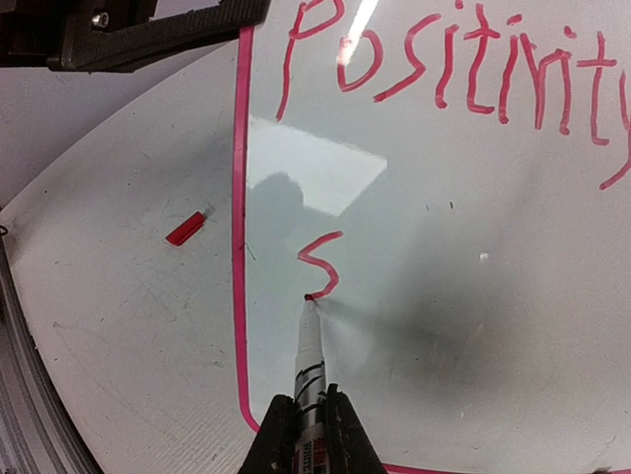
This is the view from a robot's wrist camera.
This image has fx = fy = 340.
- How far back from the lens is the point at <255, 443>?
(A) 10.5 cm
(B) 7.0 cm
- (B) 7.0 cm
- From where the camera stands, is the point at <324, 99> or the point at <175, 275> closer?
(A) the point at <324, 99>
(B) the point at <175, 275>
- (A) the point at <324, 99>
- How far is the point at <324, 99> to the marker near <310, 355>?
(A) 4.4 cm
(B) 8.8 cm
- (B) 8.8 cm
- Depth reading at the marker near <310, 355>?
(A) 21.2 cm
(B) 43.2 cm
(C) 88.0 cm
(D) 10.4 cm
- (D) 10.4 cm
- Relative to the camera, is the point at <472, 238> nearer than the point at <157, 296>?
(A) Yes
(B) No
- (A) Yes
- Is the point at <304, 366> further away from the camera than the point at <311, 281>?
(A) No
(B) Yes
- (A) No
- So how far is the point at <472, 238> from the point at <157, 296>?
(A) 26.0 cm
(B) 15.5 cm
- (A) 26.0 cm
